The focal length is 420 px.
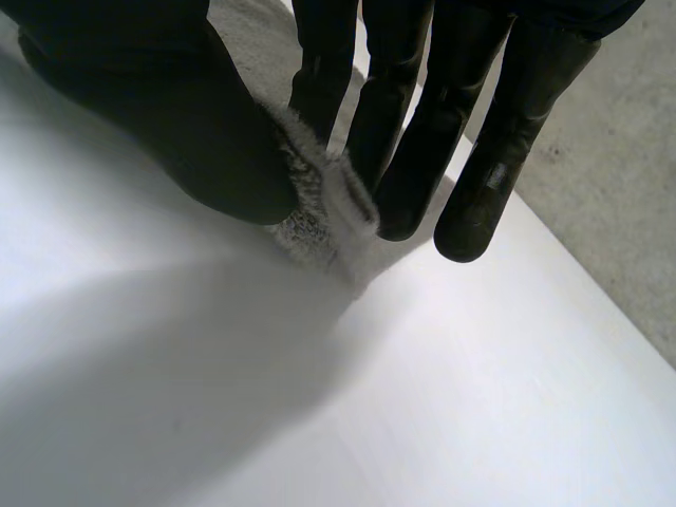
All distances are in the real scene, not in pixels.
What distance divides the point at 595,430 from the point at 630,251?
0.338 m

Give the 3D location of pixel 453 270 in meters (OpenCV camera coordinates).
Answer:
(0.098, 0.017, 0.341)

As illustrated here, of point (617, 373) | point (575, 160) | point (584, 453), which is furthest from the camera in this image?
point (575, 160)

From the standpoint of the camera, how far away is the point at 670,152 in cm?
51.5

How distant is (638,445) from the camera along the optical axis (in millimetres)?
351

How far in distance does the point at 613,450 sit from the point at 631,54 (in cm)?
47.8

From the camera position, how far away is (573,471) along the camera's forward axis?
27.2 cm

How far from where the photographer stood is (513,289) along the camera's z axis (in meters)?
0.392

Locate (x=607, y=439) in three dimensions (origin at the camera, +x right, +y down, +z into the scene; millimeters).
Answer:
(215, 150, 324)

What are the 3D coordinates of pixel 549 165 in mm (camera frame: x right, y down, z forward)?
(312, -123, 599)

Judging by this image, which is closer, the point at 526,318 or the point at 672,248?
the point at 526,318

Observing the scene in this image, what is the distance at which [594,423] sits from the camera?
0.326 m

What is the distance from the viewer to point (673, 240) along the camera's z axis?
1.730 ft

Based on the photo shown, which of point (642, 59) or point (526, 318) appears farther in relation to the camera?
point (642, 59)

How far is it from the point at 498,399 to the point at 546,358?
4.08 inches

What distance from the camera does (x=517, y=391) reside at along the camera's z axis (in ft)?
0.946

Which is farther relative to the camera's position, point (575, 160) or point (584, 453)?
point (575, 160)

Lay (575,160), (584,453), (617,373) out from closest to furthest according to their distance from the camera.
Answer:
(584,453) → (617,373) → (575,160)

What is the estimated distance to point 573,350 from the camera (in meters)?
0.386

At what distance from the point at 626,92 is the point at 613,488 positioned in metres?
0.477

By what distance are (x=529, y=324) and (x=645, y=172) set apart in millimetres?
331

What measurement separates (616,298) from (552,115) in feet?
0.891

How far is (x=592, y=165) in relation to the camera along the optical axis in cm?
56.8
